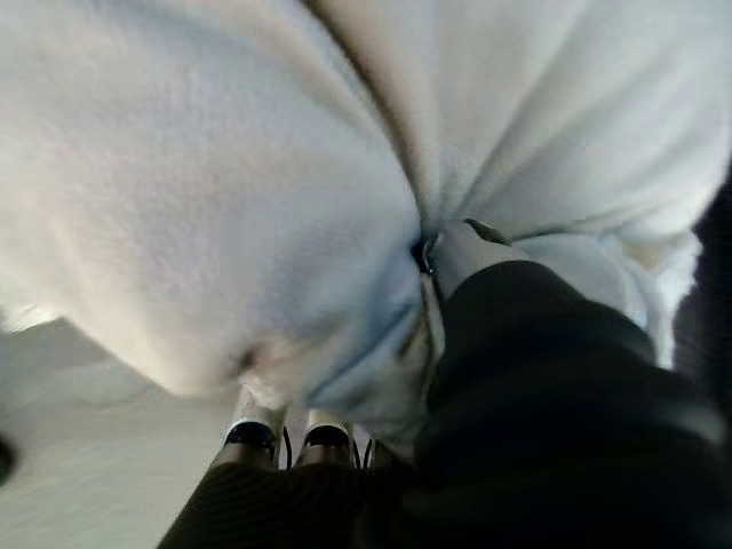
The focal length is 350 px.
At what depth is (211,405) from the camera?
0.48 m

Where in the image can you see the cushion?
(193, 172)
